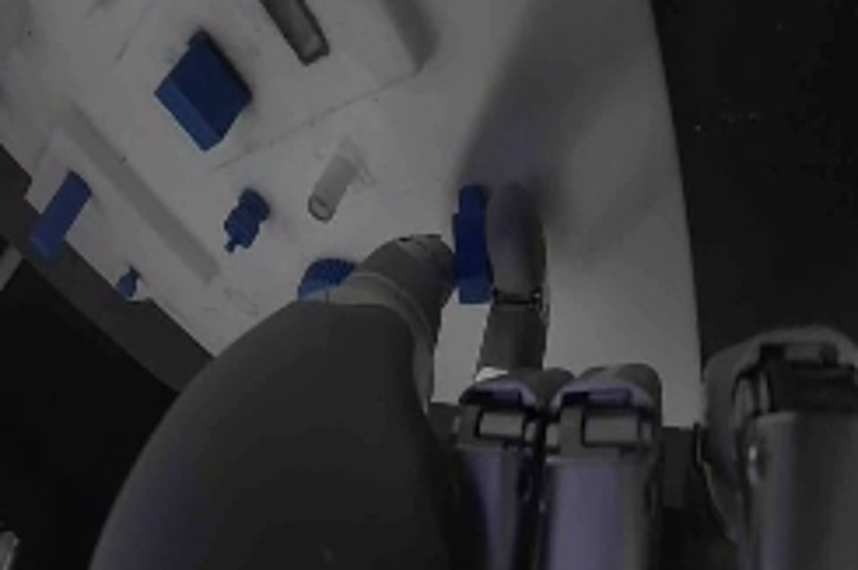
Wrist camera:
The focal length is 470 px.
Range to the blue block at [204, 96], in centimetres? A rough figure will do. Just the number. 12
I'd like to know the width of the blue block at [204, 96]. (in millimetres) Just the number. 20
